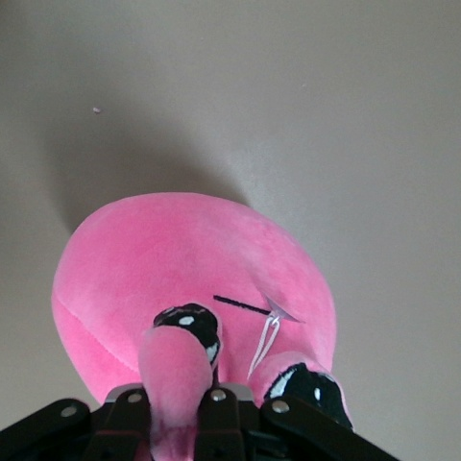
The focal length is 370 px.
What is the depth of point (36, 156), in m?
0.370
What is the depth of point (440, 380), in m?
0.436
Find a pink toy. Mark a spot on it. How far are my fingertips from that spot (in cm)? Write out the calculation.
Where the fingertips would meet: pixel (185, 367), depth ≈ 16.4 cm
Pink toy: pixel (253, 316), depth ≈ 22.0 cm
Forward = object depth − fingertip depth = 22.0 − 16.4 = 5.6 cm
Right of the fingertips ≈ 3.6 cm
Down from the fingertips ≈ -1.0 cm
Distance = √(forward² + right² + down²) = √(5.6² + 3.6² + (-1.0)²) = 6.7 cm
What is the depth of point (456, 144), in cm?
38.3
